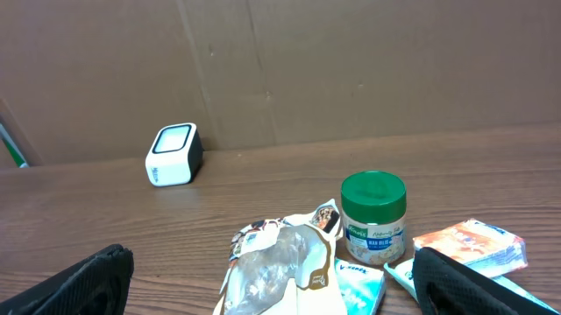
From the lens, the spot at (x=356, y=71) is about five hundred fifty-one millimetres away.
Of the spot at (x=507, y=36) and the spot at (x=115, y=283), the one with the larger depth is the spot at (x=507, y=36).
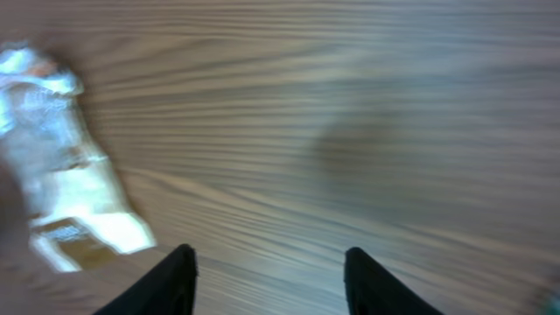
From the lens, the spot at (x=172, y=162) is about two hundred fifty-five millimetres away.
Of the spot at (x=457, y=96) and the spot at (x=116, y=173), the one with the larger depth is the spot at (x=116, y=173).
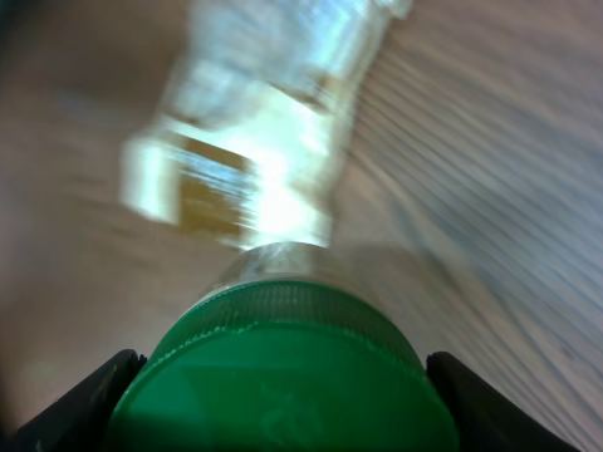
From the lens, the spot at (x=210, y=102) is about two hundred seventy-three millimetres away.
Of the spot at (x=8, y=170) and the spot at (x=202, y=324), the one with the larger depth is the spot at (x=8, y=170).
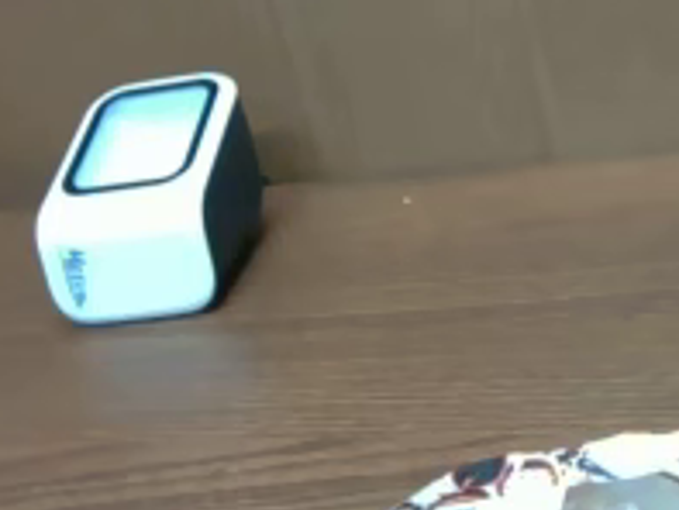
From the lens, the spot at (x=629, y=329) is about four hundred sixty-one millimetres away.
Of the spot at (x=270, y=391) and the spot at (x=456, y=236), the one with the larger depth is the spot at (x=456, y=236).
